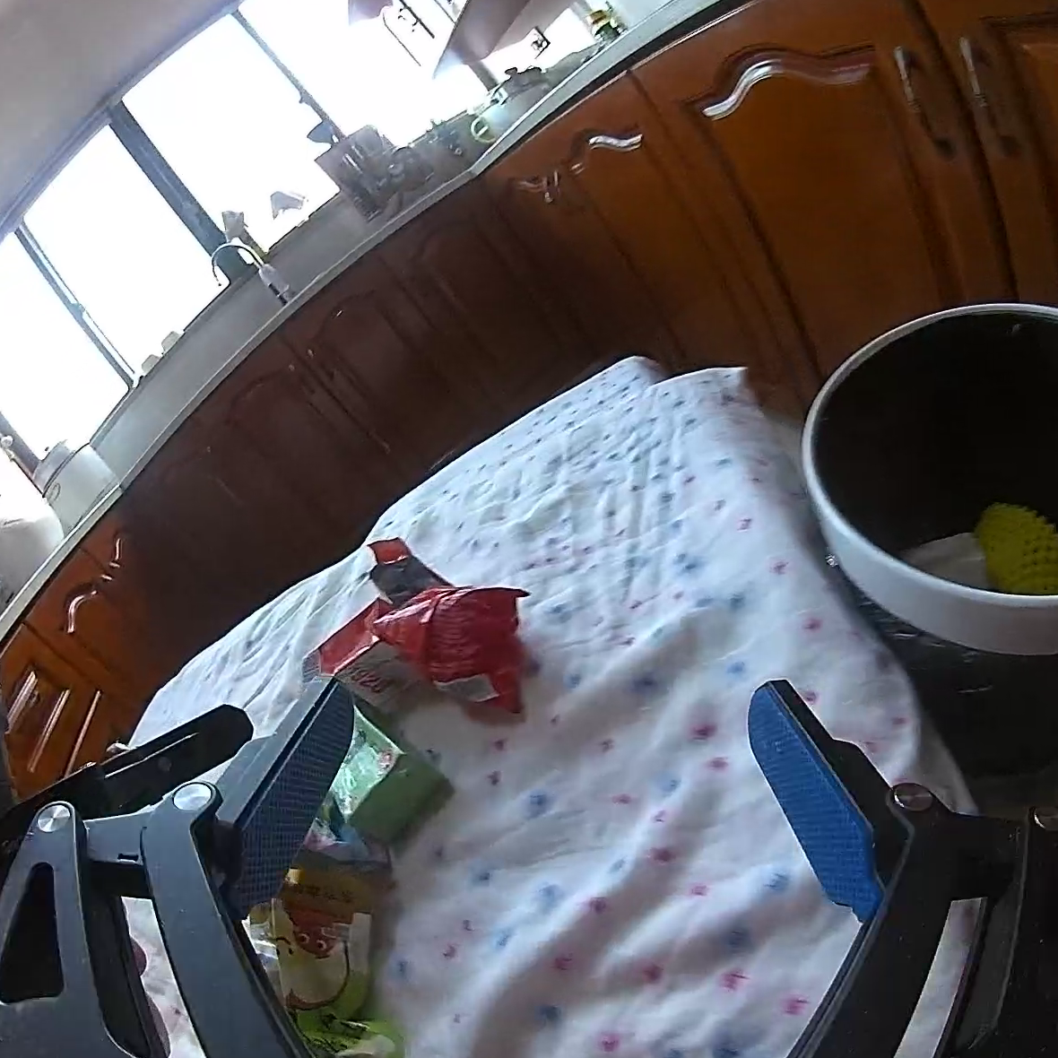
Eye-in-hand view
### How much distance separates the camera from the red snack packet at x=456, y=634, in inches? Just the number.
10

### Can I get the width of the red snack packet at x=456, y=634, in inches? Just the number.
3

